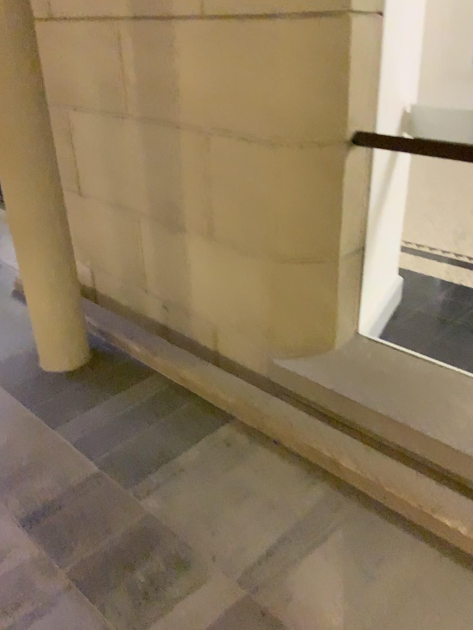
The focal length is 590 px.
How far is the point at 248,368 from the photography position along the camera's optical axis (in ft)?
8.14

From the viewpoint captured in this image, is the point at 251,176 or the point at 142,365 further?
the point at 142,365

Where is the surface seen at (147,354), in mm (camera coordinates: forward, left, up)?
(2488, 371, -168)

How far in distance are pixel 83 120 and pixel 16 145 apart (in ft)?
2.41

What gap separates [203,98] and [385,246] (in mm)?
897

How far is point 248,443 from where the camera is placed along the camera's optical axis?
2.06 m

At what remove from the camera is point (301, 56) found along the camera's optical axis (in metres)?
1.84

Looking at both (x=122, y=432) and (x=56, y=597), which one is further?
(x=122, y=432)

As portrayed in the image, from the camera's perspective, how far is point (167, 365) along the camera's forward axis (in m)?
2.42

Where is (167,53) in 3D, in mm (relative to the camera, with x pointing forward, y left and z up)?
(2185, 254, 962)

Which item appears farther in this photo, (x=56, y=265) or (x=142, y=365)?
(x=142, y=365)

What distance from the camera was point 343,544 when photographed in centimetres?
167

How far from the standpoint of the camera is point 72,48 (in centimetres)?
260

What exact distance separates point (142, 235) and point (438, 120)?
135 centimetres

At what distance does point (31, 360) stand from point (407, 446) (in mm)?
1605

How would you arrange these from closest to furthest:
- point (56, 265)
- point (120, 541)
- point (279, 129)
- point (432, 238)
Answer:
point (120, 541) → point (279, 129) → point (56, 265) → point (432, 238)

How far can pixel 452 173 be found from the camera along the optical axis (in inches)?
170

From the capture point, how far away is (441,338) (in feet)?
8.76

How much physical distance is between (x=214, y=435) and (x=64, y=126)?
1777 millimetres

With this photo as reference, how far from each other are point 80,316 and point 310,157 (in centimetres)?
134

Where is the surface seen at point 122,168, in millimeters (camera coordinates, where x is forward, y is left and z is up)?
(2643, 506, 655)

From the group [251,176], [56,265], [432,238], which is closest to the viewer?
[251,176]

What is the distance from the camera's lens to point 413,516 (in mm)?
1709
